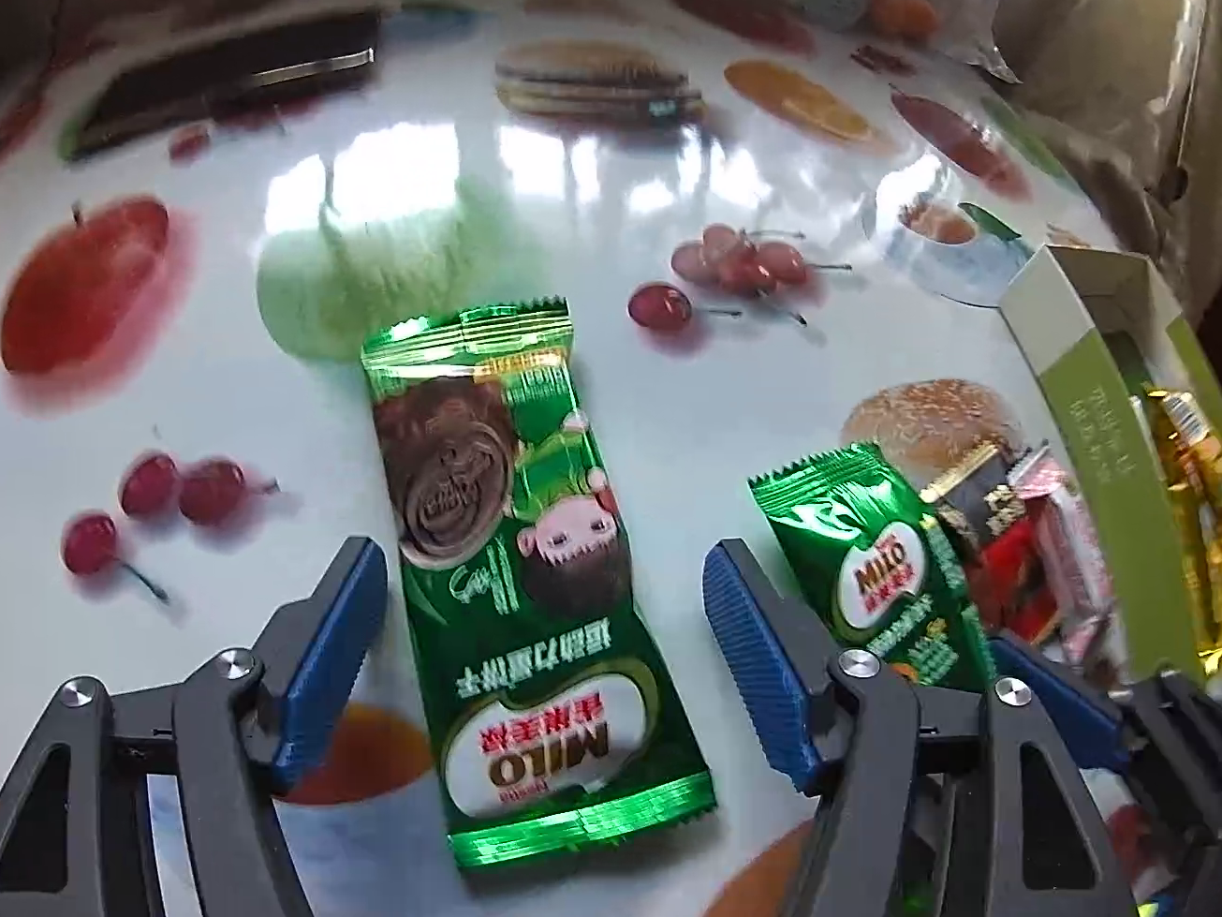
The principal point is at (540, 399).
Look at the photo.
Q: in camera coordinates (x right, y up, z forward), what is the position of the green biscuit packet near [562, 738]? use centimetres.
A: (0.4, -6.5, 9.9)
Q: Find the dark phone in the camera frame (x right, y up, z forward) and report its coordinates in centimetres.
A: (-11.7, 15.7, 21.4)
